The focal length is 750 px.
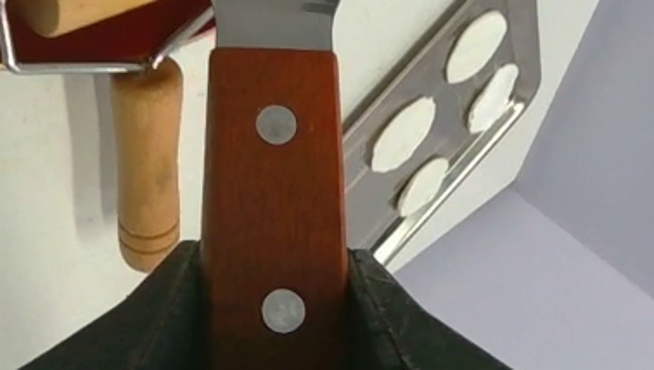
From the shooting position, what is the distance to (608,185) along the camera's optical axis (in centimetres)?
86.2

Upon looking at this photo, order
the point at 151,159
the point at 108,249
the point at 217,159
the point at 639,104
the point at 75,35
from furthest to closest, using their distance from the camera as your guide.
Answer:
1. the point at 639,104
2. the point at 108,249
3. the point at 151,159
4. the point at 75,35
5. the point at 217,159

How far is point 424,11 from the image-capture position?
0.493 meters

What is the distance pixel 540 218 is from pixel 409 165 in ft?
1.213

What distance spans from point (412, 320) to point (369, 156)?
0.472 meters

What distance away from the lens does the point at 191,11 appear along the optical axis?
29.6 centimetres

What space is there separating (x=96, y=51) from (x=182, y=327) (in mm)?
193

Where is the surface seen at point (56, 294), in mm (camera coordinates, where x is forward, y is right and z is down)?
(398, -146, 59)

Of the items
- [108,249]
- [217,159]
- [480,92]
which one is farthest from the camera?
[480,92]

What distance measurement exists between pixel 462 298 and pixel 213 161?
759 millimetres

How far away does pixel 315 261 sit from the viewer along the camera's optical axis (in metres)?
0.120

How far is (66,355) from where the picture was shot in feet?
0.283

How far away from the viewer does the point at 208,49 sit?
359mm

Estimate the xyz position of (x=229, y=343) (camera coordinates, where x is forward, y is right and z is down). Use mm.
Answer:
(114, -15, 24)

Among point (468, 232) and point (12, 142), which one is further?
point (468, 232)

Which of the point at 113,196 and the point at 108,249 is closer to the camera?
the point at 113,196

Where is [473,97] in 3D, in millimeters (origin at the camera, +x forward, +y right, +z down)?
(647, 124, -75)

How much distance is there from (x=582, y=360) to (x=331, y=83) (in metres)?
0.770

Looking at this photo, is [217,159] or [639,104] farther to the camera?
[639,104]

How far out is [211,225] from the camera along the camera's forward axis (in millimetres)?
120

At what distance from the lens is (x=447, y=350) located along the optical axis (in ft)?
0.297

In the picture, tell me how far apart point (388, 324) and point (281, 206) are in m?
0.032

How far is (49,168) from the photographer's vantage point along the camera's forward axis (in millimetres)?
333
